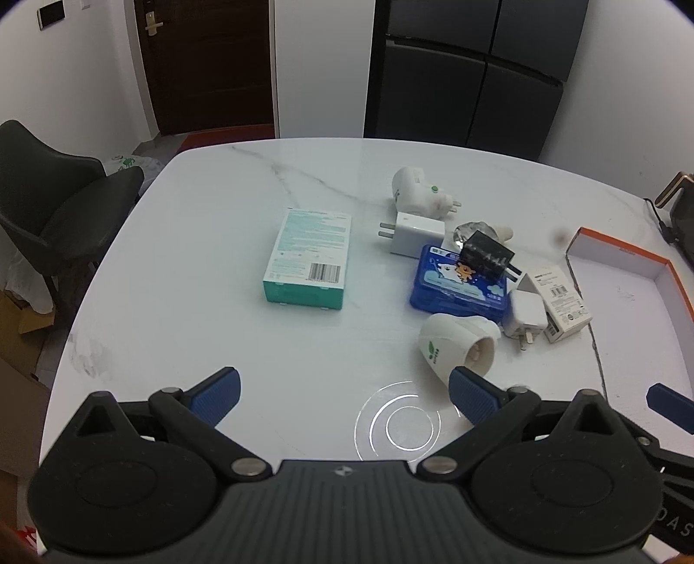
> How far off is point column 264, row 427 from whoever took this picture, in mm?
227 millimetres
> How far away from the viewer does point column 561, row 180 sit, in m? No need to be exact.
0.50 metres
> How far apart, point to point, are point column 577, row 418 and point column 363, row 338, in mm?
216 millimetres
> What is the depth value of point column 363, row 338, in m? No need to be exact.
0.28 metres
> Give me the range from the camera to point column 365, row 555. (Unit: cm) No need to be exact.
4 centimetres
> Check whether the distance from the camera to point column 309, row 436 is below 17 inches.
yes
